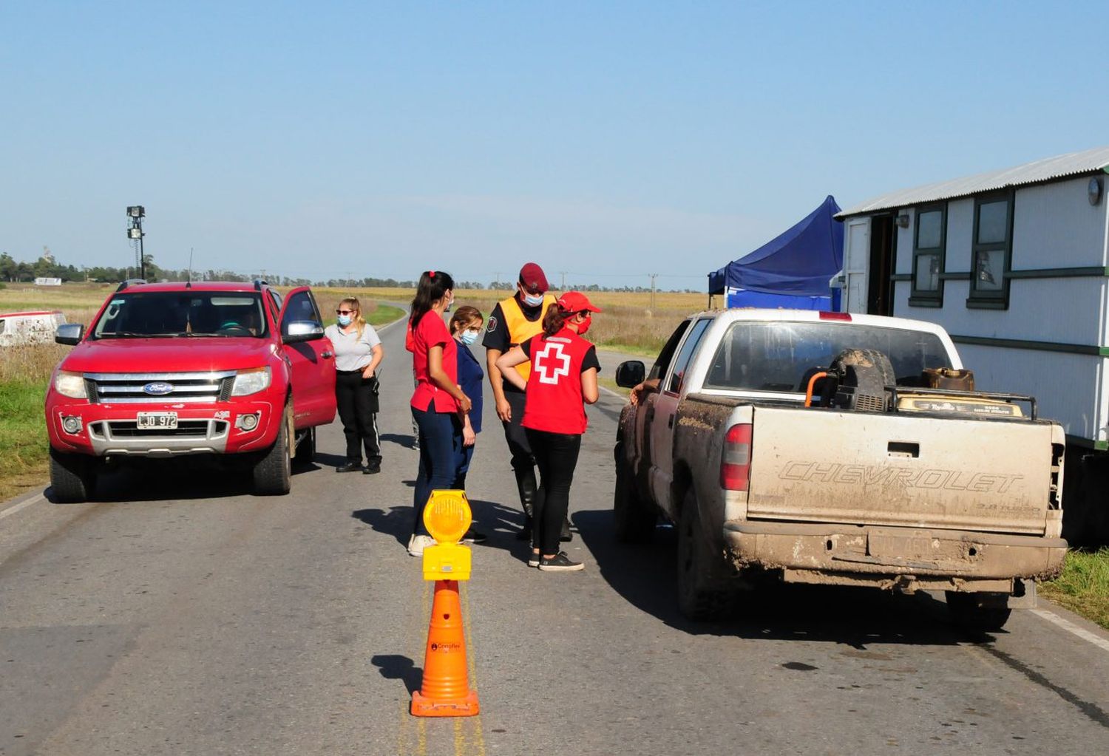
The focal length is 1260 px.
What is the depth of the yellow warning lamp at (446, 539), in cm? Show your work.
Edge pixels: (448, 489), (447, 581)
Actual size: about 38.9 cm
Apparent size = sqrt((448 - 447)^2 + (581 - 489)^2) = 92 px
Distance = focal length * actual size / apparent size = 1260 * 38.9 / 92 = 532.8 cm
